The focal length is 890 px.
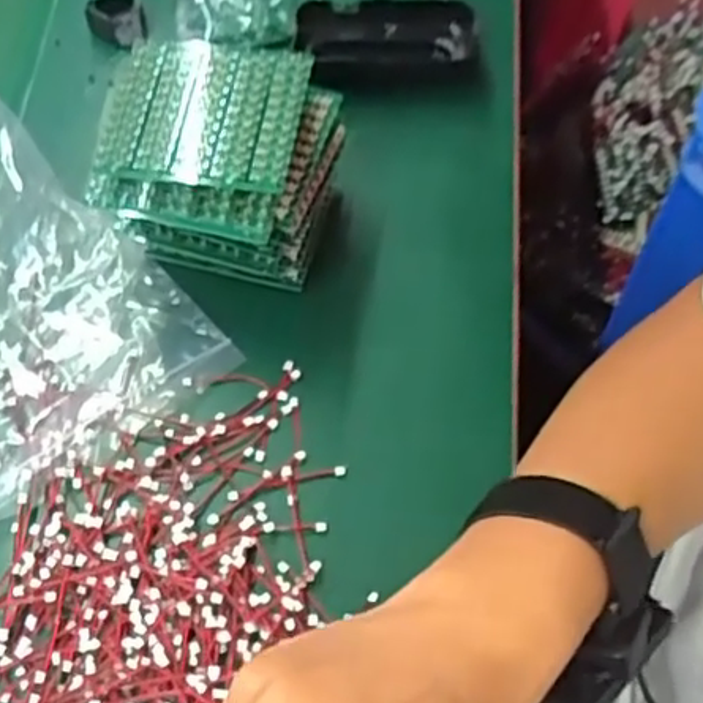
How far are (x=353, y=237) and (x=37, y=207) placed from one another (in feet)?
0.578

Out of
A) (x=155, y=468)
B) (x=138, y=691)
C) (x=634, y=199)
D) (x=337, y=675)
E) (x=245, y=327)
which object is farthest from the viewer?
(x=634, y=199)

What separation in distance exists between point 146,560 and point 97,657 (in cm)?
4.9

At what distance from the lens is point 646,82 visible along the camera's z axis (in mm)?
951

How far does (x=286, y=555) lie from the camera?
15.97 inches

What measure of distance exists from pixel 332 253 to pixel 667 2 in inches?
55.78

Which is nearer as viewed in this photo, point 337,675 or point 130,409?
point 337,675

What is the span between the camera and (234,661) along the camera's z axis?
1.224 feet

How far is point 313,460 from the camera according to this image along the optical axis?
436 millimetres

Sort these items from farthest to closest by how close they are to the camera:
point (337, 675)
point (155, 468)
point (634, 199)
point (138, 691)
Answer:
1. point (634, 199)
2. point (155, 468)
3. point (138, 691)
4. point (337, 675)

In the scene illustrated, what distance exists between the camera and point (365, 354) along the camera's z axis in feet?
1.561

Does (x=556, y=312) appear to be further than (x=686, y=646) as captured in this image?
Yes

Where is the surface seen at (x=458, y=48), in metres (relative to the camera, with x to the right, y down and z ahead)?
(0.065, -0.184, 0.583)

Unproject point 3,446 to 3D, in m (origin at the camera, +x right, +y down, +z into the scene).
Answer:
(-0.170, 0.046, 0.421)

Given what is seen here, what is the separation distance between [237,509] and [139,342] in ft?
0.352

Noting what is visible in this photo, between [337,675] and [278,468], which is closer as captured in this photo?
[337,675]

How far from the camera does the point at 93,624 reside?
37.9cm

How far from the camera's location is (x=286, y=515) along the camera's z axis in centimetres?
41.6

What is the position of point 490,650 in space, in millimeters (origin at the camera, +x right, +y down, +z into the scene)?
(42, 90, 262)

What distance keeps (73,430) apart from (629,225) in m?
0.680

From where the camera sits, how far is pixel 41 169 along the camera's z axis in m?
0.492

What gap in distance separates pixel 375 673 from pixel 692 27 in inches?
35.49

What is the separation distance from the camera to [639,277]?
75.3cm
